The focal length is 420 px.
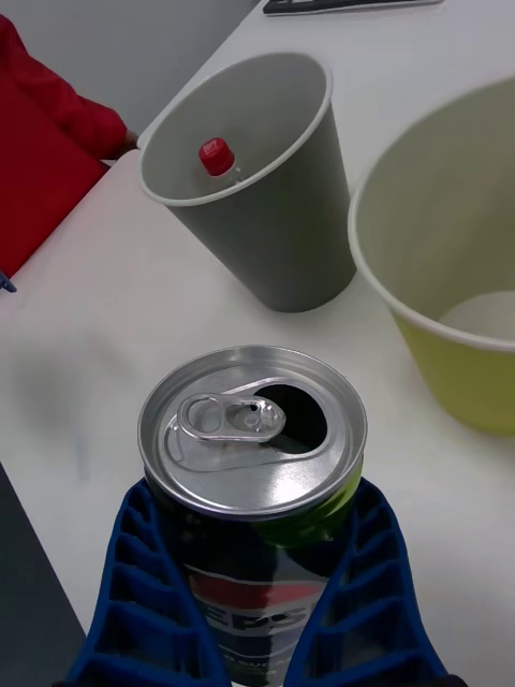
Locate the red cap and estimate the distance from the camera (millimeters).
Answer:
(216, 156), 418 millimeters

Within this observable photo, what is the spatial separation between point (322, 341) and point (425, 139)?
9.91 inches

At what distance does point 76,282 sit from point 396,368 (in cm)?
61.1

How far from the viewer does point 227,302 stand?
0.60 meters

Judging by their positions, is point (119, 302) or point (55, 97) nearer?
point (119, 302)

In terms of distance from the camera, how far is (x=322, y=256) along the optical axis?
0.46m

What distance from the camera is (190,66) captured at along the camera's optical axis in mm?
1372

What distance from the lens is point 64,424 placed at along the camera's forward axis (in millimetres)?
623

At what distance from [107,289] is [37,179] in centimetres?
33.7

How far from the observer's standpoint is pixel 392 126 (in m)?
0.63

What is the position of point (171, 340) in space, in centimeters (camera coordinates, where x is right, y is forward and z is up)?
(-11.9, 61.6, 0.9)

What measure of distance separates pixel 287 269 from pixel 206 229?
10.1cm

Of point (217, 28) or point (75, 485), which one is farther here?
point (217, 28)

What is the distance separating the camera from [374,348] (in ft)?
1.55

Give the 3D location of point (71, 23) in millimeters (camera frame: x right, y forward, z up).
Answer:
(-502, 1151, 894)

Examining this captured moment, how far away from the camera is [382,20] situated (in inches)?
30.37

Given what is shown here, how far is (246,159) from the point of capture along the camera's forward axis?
516mm

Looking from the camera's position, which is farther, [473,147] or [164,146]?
[164,146]
